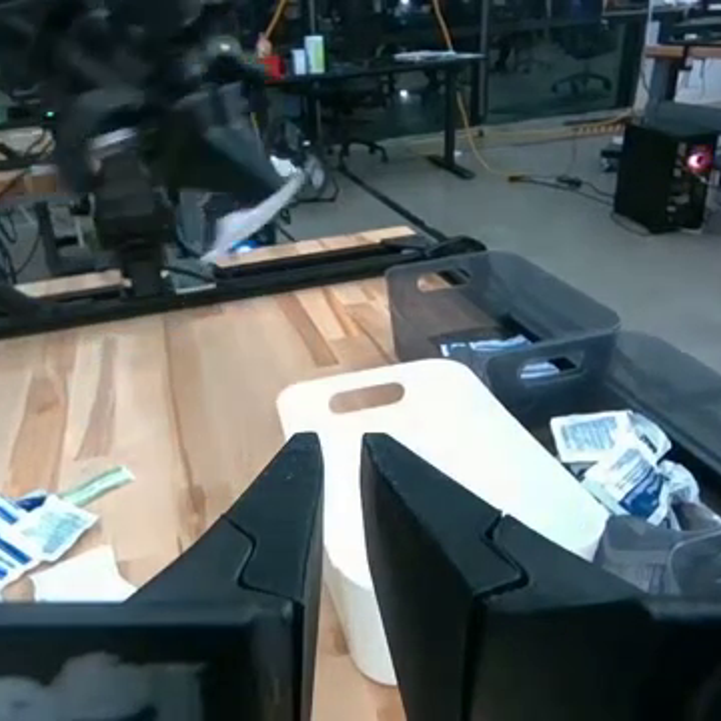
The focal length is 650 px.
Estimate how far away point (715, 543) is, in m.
0.297
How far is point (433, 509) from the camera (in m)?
0.077
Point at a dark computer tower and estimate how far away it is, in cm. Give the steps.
Pixel: (667, 157)
Opposite edges: (655, 233), (671, 128)
Size in the image = sqrt((671 - 655)^2 + (233 - 128)^2) = 106 px
True size ≈ 47.0 cm
Distance = focal length * true size / size in the image = 650 * 47.0 / 106 = 288.2 cm
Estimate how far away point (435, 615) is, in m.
0.071
